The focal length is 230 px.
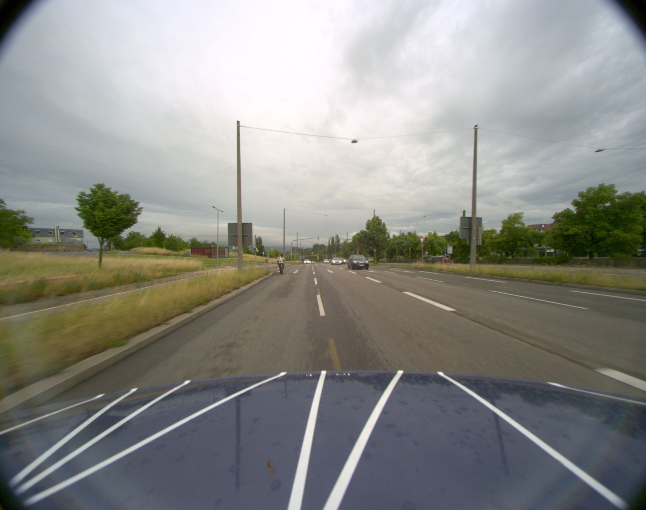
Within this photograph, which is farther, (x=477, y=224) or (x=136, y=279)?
(x=477, y=224)

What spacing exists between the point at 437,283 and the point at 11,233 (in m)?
38.8

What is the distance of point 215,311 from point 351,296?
15.7ft

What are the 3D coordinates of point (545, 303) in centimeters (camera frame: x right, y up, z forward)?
(724, -150, 744)

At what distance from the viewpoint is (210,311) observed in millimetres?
6697

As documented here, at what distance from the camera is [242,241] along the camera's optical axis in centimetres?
1739

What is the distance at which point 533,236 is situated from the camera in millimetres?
36152

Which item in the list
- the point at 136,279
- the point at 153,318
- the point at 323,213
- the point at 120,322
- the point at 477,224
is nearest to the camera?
the point at 120,322

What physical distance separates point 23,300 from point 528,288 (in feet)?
66.8

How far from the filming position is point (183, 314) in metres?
5.99

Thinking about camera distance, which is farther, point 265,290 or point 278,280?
point 278,280

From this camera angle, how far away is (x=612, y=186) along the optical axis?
2713 cm

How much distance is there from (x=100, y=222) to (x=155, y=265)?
547 cm

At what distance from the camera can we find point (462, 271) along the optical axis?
17813mm

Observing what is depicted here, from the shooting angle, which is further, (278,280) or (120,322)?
(278,280)

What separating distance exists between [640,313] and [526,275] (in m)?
8.29

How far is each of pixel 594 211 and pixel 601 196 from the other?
67.0 inches

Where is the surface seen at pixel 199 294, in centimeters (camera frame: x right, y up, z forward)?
(-424, -124, 769)

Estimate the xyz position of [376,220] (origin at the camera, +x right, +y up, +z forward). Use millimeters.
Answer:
(10318, 7292, 44828)

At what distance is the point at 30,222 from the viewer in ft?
76.2

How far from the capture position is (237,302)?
833cm

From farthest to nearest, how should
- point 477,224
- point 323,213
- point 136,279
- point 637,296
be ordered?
point 323,213
point 477,224
point 136,279
point 637,296

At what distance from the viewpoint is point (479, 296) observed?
8553mm
